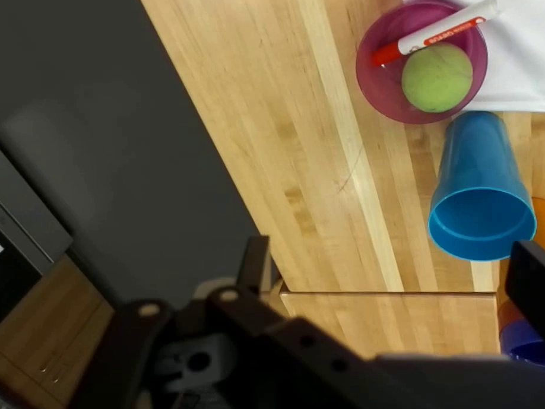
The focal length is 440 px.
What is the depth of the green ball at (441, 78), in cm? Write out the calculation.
Real size ≈ 6.4 cm
Endpoints: (401, 78), (472, 78)
Size in pixels = 472 - 401 = 71 px
Distance from the camera = focal length · real size / size in pixels = 440 · 6.4 / 71 = 39.7 cm
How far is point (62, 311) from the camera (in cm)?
237.2
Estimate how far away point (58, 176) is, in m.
2.133
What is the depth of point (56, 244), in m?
2.329
